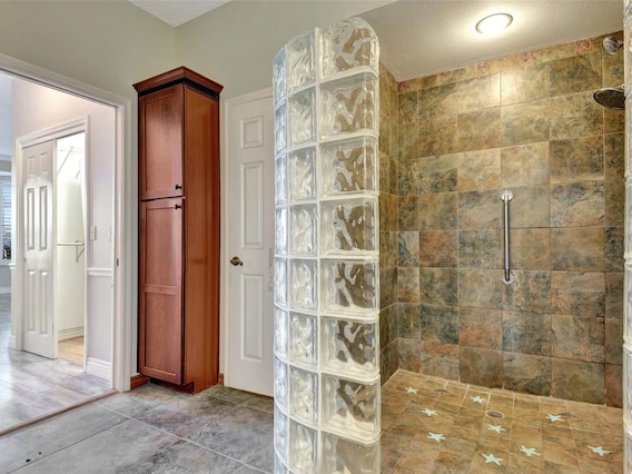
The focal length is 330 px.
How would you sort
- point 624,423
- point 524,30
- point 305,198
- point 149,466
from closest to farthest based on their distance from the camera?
point 624,423, point 305,198, point 149,466, point 524,30

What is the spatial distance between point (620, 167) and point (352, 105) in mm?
1974

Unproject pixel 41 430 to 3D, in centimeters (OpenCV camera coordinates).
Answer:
(-160, 113, 199)

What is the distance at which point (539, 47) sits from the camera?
2.26 metres

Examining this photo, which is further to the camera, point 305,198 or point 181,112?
point 181,112

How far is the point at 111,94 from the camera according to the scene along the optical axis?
246 centimetres

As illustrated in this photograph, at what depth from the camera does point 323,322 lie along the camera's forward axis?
126cm

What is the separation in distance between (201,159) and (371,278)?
187 cm

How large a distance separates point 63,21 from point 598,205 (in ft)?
12.0

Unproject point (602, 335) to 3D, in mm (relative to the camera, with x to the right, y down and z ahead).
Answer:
(1850, 635, 2106)

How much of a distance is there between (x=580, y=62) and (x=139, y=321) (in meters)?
3.63

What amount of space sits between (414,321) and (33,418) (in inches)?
105

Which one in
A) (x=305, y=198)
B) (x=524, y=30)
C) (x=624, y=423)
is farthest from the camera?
(x=524, y=30)

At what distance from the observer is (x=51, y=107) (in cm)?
312

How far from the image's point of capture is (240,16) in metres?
2.57

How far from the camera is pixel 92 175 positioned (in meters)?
2.84

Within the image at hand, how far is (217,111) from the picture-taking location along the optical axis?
2.65 metres

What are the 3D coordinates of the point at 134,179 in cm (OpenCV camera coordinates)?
(-140, -44, 261)

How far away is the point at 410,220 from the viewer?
276 centimetres

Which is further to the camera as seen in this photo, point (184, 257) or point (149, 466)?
point (184, 257)

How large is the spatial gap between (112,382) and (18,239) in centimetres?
209

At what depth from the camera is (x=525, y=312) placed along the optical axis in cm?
234

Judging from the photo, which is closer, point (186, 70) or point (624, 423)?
point (624, 423)
